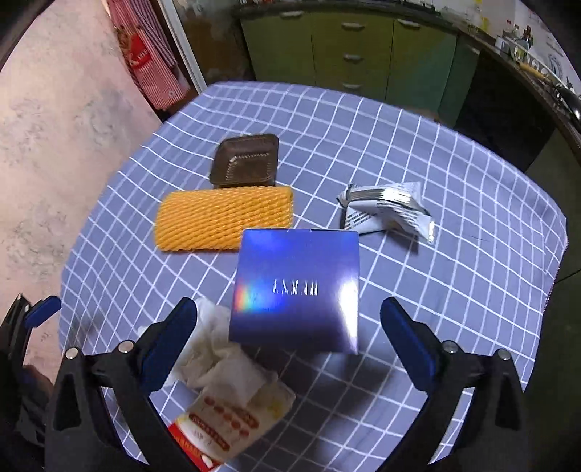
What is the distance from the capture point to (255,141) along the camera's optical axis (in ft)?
0.76

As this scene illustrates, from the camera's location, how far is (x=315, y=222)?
207mm

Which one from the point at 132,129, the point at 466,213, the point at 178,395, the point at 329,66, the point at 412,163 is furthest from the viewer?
the point at 329,66

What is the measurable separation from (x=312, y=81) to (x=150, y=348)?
1552 mm

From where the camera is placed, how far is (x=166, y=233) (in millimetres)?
199

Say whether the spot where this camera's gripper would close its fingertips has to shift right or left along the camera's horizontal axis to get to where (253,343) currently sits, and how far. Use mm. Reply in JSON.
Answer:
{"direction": "left", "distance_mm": 21}

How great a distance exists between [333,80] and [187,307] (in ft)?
4.94

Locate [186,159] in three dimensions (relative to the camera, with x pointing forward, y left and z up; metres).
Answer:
(0.276, 0.142, 0.110)

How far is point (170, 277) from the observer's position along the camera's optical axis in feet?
0.67

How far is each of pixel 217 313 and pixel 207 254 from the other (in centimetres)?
6.4

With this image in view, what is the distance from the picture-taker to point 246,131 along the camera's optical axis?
0.910 ft

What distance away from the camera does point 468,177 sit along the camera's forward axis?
0.20m

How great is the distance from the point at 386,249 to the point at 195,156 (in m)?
0.26

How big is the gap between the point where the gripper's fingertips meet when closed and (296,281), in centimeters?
1.2

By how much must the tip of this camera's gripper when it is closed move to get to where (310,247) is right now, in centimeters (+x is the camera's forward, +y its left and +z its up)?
(0.8, -1.3, 3.0)

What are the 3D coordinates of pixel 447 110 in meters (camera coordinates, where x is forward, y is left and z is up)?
(0.958, -1.009, 0.806)

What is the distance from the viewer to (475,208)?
0.18 metres

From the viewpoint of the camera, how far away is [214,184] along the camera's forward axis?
0.706ft

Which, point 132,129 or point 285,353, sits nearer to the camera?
point 285,353

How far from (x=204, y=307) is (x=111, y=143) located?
998mm

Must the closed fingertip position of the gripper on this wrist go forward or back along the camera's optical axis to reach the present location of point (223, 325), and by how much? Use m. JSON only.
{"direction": "forward", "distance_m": 0.034}

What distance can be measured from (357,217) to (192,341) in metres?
0.17

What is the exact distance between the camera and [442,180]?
0.20m

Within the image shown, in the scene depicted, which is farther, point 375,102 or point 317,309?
point 375,102

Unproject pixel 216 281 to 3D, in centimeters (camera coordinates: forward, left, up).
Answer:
(19.7, 6.6, -4.1)

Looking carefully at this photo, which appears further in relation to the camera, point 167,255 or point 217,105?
point 217,105

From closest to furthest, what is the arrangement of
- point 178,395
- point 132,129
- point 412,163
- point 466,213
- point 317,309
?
point 317,309 → point 178,395 → point 466,213 → point 412,163 → point 132,129
